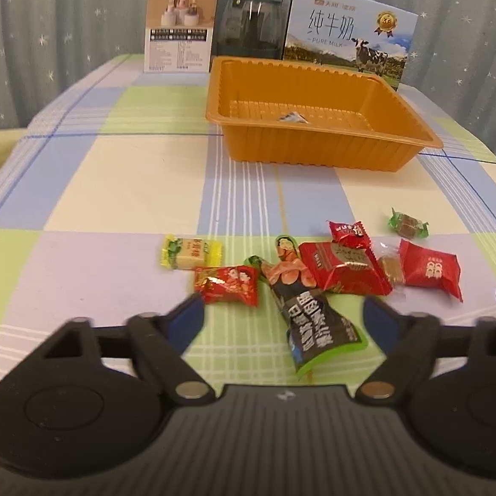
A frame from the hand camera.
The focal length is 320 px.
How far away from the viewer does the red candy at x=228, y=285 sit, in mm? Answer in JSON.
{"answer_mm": 202}
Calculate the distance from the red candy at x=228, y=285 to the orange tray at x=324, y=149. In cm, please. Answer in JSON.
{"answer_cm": 19.5}
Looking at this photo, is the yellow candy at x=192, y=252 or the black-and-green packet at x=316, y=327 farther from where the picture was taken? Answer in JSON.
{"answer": "yellow candy"}
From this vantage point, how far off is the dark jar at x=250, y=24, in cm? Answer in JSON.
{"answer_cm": 50.1}
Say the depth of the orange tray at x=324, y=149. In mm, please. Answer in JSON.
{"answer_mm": 335}
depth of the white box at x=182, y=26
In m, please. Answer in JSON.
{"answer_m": 0.486}
